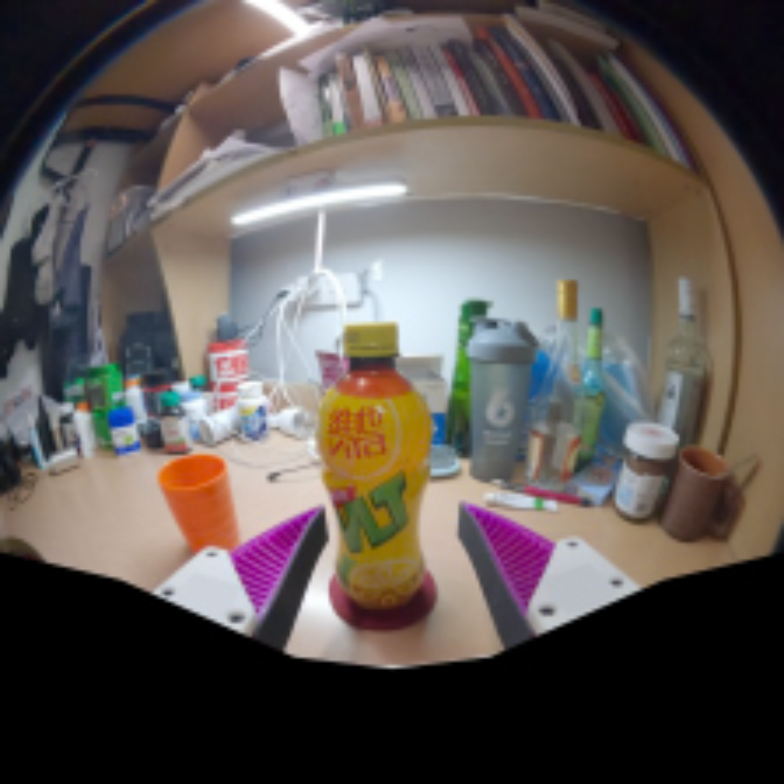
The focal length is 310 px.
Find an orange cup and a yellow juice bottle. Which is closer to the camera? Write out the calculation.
Orange cup: pixel (201, 498), depth ≈ 20.9 cm
Yellow juice bottle: pixel (376, 474), depth ≈ 14.4 cm
Depths: 14.4 < 20.9
Closer: yellow juice bottle
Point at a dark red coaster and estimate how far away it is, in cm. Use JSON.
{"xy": [386, 617], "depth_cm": 18.6}
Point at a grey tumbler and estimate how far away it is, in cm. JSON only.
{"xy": [502, 397], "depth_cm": 36.9}
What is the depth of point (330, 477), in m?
0.153
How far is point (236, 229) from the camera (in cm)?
57.6
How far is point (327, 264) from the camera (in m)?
0.723
